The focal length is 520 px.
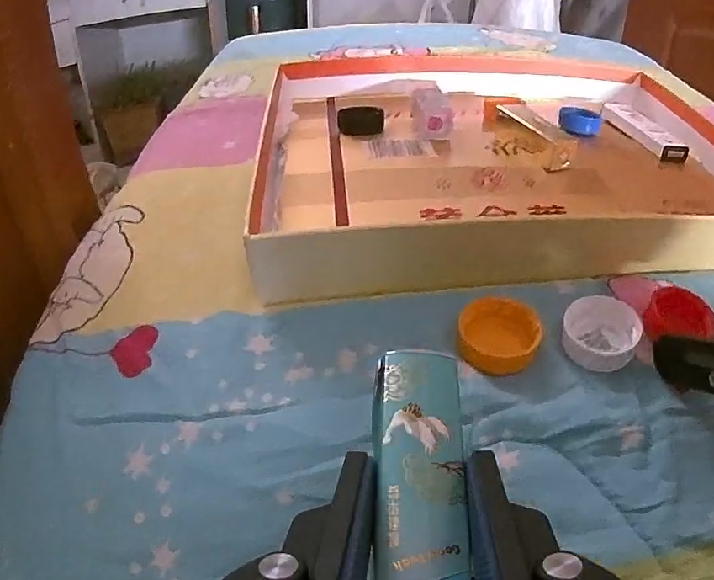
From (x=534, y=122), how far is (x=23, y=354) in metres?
0.312

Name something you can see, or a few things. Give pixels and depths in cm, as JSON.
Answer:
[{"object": "cloth-covered table", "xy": [226, 402], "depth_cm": 17.0}, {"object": "teal box", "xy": [424, 503], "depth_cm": 10.8}]

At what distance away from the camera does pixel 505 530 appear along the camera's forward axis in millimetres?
81

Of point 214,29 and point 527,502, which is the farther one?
point 214,29

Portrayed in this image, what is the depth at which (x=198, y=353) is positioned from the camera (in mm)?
187

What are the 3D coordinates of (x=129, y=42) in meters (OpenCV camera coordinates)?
(-0.919, -0.977, 1.729)

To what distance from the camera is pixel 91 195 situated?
10.65 inches

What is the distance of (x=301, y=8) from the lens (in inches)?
62.18

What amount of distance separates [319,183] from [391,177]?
3.8 centimetres

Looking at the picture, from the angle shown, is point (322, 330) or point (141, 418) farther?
point (322, 330)

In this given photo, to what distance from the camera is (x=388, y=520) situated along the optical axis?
106mm

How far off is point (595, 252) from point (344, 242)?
0.107 meters

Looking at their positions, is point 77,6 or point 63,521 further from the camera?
point 77,6

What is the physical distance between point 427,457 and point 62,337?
0.540 feet

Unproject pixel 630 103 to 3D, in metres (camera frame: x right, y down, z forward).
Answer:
(0.226, -0.164, 0.376)

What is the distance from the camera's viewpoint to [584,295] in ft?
0.668

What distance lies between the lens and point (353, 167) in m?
0.274

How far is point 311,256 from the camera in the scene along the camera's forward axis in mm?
193
